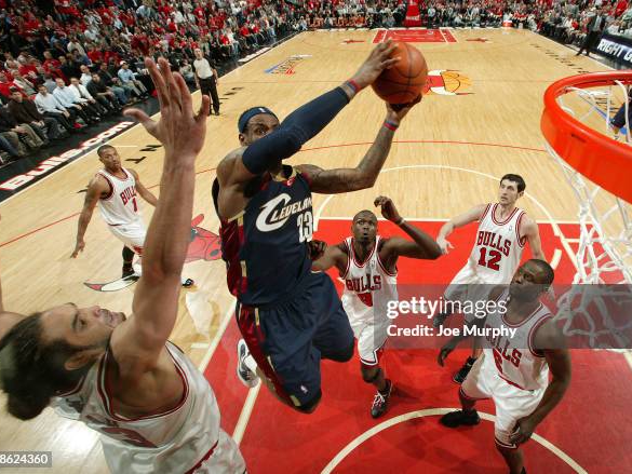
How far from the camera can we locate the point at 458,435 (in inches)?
126

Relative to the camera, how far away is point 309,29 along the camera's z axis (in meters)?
27.9

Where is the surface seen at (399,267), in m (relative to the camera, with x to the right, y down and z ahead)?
(1.02, 0.37, 5.16)

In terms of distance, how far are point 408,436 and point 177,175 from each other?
287 cm

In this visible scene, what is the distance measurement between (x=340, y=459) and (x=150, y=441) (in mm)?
1763

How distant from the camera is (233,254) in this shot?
2.53m

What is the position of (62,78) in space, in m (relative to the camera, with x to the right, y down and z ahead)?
(-7.26, -4.54, 11.95)

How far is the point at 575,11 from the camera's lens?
853 inches

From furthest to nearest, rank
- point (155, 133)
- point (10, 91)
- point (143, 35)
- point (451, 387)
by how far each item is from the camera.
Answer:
point (143, 35), point (10, 91), point (451, 387), point (155, 133)

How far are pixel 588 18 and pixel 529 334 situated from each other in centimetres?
2288

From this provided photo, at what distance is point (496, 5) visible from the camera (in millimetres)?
26856

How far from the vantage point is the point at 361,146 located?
917 cm

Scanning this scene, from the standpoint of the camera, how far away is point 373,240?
10.8ft

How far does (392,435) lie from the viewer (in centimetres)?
324

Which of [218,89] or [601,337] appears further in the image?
[218,89]

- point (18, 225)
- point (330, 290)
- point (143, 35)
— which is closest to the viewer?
point (330, 290)

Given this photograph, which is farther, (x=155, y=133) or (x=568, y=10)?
(x=568, y=10)

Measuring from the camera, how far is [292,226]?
2.56 meters

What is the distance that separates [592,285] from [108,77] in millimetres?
13542

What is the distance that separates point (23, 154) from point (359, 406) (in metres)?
9.78

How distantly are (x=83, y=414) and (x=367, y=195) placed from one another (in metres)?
5.85

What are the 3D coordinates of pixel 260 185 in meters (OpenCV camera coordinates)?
(-0.31, -0.30, 2.38)

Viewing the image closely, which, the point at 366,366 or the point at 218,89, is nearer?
the point at 366,366
